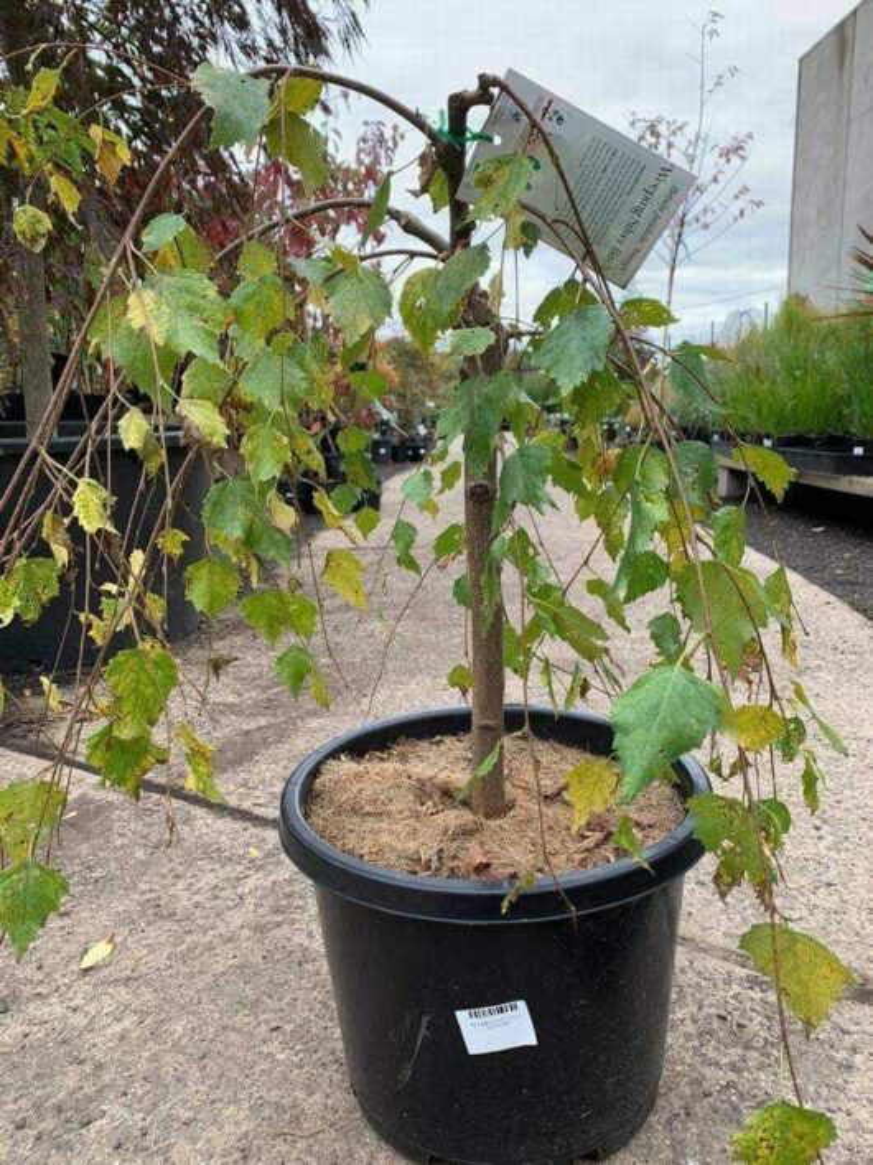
[request] How far from the camera would you say the green leaf at column 661, row 722 is?
a) 14.7 in b) 8.6 in c) 42.9 in d) 25.1 in
[reply] d
[request] Compute the real length of the white plant label tag at column 593, row 177.
a) 5.9 in b) 2.7 in
[reply] a
[request] How wide does the drooping branch at column 341, row 205 measure?
[reply] 0.4 in
[request] Tell me the width of the white plant label tag at column 593, row 177 in the real world.
a) 7.7 in b) 3.6 in
[reply] b
[request] Work out how long the pot rim at column 466, row 888 is.
a) 5.7 in b) 12.0 in
[reply] b
[request] What's the depth to the drooping branch at column 341, row 205?
a) 25.6 in b) 37.3 in
[reply] b
[request] The pot rim at column 466, row 888 — depth?
a) 22.0 in b) 34.3 in c) 53.5 in d) 83.6 in
[reply] b
